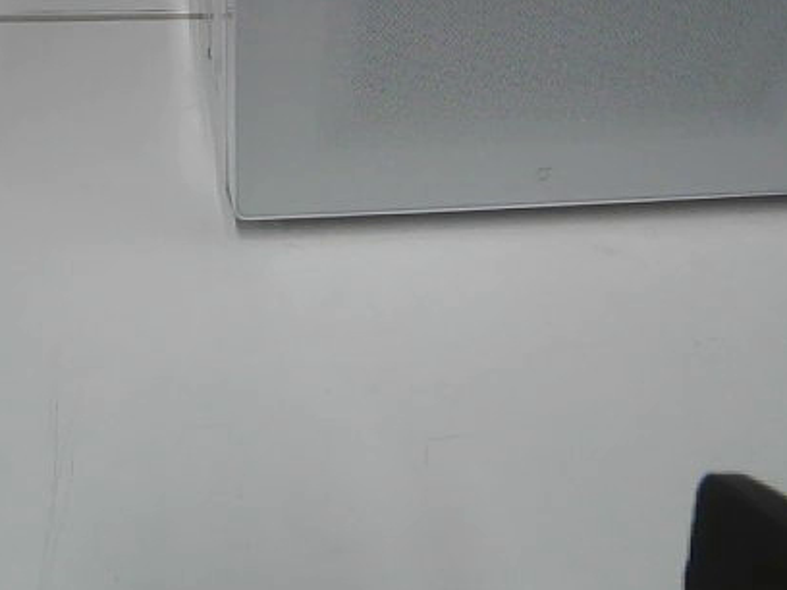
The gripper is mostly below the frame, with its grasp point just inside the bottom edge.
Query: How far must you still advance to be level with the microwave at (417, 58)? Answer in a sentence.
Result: For the fingertips to be even with the microwave, the arm must advance 37.9 centimetres.
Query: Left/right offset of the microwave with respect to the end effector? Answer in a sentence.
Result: The horizontal offset in the image from the tool tip to the microwave is 5.5 centimetres right.
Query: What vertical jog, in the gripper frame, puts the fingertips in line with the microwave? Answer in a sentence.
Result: The vertical component of the microwave's offset from the gripper axis, in the wrist image, is 2.9 centimetres up.
